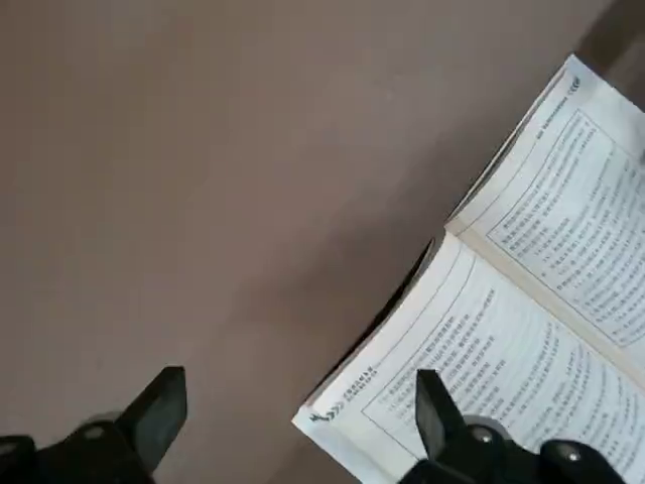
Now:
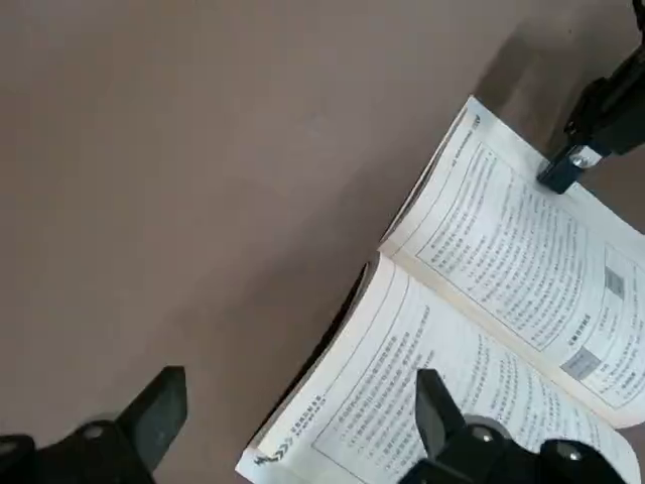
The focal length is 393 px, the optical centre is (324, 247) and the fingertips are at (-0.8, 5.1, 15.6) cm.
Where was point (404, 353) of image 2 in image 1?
[461, 336]
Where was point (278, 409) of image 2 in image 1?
[333, 375]
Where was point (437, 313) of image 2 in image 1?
[503, 297]
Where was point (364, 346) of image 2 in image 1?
[419, 324]
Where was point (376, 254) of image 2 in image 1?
[442, 231]
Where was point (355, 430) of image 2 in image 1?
[404, 403]
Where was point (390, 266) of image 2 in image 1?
[455, 245]
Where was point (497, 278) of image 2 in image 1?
[577, 265]
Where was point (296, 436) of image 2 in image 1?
[347, 401]
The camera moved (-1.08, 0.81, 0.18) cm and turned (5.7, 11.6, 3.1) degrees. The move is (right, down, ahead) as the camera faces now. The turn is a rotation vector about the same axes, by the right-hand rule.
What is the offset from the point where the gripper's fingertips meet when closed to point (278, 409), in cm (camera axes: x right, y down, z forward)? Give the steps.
In image 1: (333, 375)
Lens distortion: small
Corrected for the turn = (333, 375) rotated by (-5.7, -11.6, -3.1) degrees = (260, 424)
Parallax in x = 260 − 278 = -18 px
Pixels from centre = 260 − 324 = -64 px
Depth = (focal length × move right − pixels from centre × move ahead) ÷ parallax = (393 × (-1.08) − (-64) × 0.18) ÷ (-18) = (-424.44 − (-11.52)) ÷ (-18) = -412.92 ÷ (-18) = 22.9 cm
Right of the camera = (x − centre x) × depth ÷ focal length = (278 − 324) × 22.9 ÷ 393 = -2.7 cm
Down from the camera = (y − centre y) × depth ÷ focal length = (409 − 247) × 22.9 ÷ 393 = 9.4 cm
From the fingertips = (right, down, depth) − fingertips = (-2.7, 9.4, 22.9) − (-0.8, 5.1, 15.6) = (-1.9, 4.3, 7.3) cm
Between the fingers? no
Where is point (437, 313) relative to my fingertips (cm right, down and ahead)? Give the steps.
In image 1: (503, 297)
Lens distortion: small
Corrected for the turn = (503, 297) rotated by (-5.7, -11.6, -3.1) degrees = (419, 325)
Parallax in x = 419 − 437 = -18 px
Pixels from centre = 419 − 324 = 95 px
Depth = (focal length × move right − pixels from centre × move ahead) ÷ parallax = (393 × (-1.08) − 95 × 0.18) ÷ (-18) = (-424.44 − 17.1) ÷ (-18) = -441.54 ÷ (-18) = 24.5 cm
Right of the camera = (x − centre x) × depth ÷ focal length = (437 − 324) × 24.5 ÷ 393 = 7.0 cm
Down from the camera = (y − centre y) × depth ÷ focal length = (313 − 247) × 24.5 ÷ 393 = 4.1 cm
From the fingertips = (right, down, depth) − fingertips = (7.0, 4.1, 24.5) − (-0.8, 5.1, 15.6) = (7.8, -1.0, 8.9) cm
Between the fingers? no
